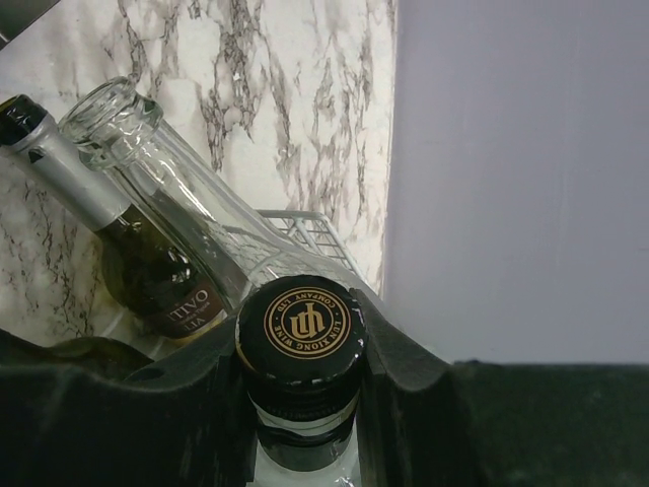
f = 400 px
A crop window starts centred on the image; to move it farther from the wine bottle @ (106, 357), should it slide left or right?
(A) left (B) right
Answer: B
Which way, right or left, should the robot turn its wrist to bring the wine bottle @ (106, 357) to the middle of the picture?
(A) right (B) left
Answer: B
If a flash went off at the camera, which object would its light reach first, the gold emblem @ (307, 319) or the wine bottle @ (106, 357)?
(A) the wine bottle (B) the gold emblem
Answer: B
